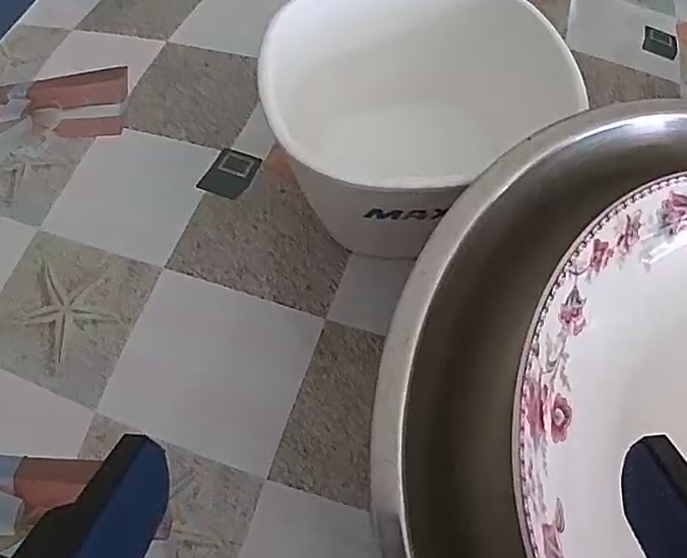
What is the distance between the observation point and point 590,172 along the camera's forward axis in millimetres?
178

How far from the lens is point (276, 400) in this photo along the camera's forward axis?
0.21 m

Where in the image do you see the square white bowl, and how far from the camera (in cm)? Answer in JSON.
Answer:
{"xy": [424, 103], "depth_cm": 27.1}

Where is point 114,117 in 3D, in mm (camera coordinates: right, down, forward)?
(-111, -77, 280)

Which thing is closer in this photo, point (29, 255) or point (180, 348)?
point (180, 348)

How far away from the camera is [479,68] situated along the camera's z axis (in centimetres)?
24.4

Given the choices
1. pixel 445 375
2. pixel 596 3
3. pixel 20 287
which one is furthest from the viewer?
pixel 596 3

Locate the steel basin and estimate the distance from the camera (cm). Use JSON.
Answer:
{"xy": [444, 387], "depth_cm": 15.2}

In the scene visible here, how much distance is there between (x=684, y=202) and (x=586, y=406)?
0.07 metres

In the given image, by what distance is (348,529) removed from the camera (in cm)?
18.7

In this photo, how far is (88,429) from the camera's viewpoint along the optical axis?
20.5cm

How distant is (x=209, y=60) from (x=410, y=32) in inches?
4.31

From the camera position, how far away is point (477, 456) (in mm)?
145

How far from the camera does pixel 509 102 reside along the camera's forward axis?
0.24 m

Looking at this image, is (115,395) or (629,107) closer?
(629,107)

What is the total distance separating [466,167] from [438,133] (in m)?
0.02

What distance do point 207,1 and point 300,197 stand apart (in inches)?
6.14

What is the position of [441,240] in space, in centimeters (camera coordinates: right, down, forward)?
(2.6, -1.0, 16.5)

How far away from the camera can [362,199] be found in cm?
18.7
